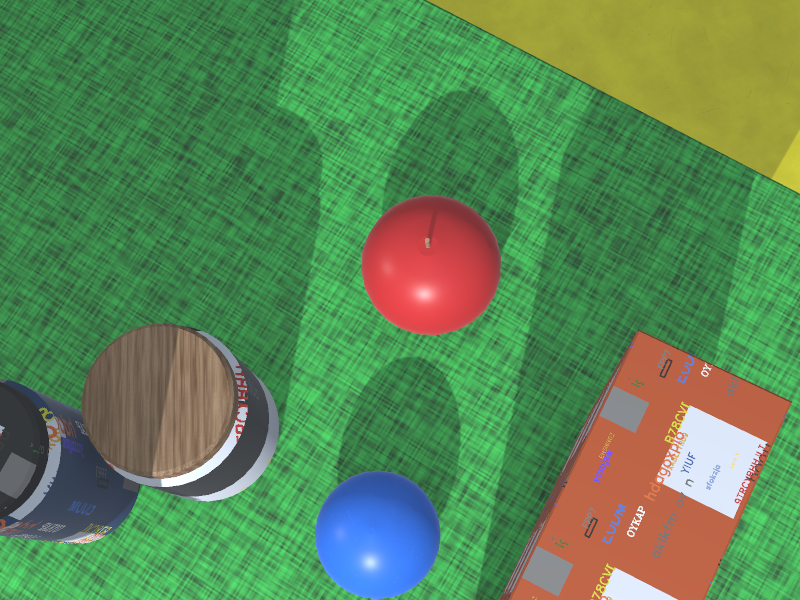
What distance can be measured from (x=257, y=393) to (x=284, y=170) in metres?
0.16

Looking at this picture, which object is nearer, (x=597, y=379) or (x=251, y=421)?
(x=251, y=421)

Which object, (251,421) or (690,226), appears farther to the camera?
(690,226)

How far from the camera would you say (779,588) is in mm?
603

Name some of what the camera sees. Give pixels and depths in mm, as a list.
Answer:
- jar (179, 413): 536 mm

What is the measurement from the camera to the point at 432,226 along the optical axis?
1.952ft

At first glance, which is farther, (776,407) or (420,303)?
(420,303)

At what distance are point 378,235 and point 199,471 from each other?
0.16 meters

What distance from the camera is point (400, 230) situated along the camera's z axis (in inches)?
23.53

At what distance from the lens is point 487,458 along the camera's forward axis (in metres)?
0.63

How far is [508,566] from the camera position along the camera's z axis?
24.27 inches

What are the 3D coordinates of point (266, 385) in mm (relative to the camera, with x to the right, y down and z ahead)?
(-78, 50, 652)

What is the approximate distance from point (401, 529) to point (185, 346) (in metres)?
0.14

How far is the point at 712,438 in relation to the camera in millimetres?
421

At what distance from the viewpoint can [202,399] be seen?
0.54 meters

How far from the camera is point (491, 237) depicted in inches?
24.04

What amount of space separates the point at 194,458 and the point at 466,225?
0.19m

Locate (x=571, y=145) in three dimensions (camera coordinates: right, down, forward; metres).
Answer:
(0.104, -0.094, 0.677)
